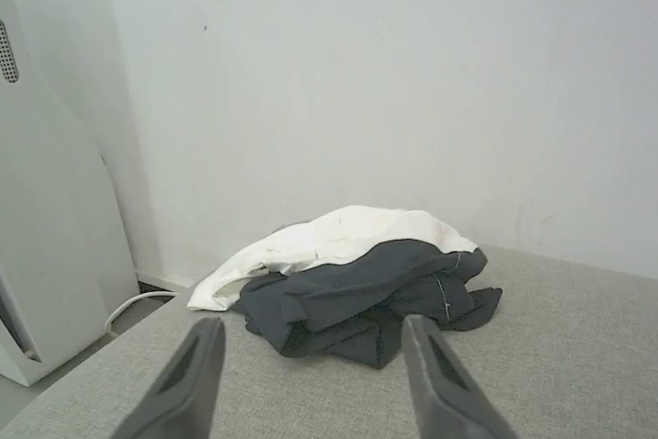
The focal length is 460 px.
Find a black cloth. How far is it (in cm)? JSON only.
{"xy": [330, 309], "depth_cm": 33.0}
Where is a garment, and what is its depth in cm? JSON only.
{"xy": [330, 241], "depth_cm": 42.6}
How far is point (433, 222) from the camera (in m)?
0.38
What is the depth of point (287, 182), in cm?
80.1
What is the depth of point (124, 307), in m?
1.05
